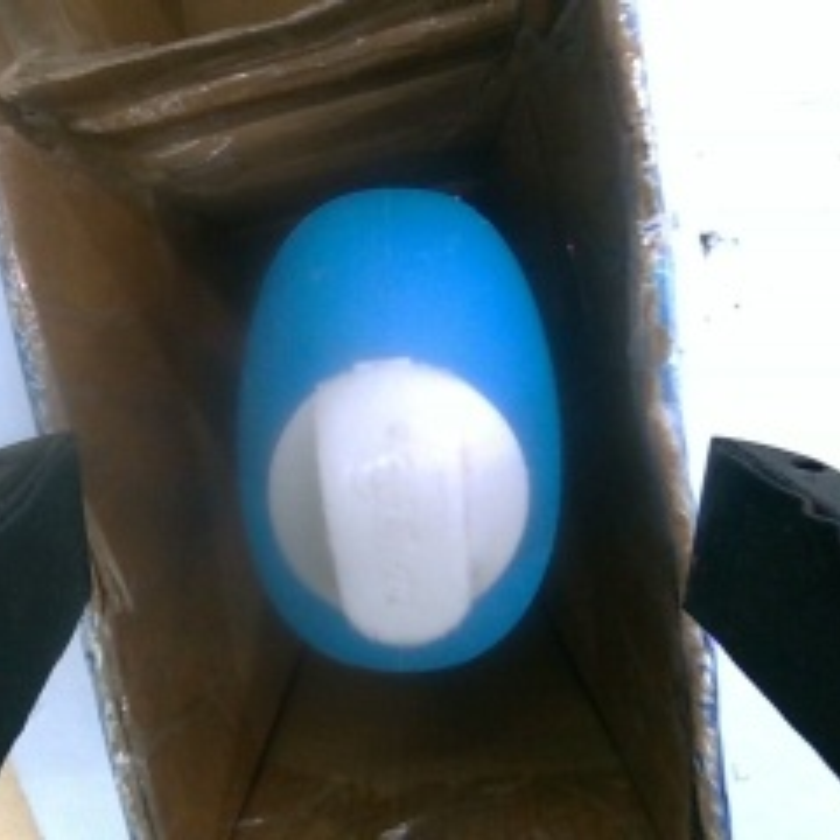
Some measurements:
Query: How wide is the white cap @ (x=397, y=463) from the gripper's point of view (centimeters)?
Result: 3.1
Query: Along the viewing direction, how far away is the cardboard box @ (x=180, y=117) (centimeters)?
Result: 16.3
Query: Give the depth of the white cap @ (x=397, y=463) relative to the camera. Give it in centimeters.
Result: 8.8
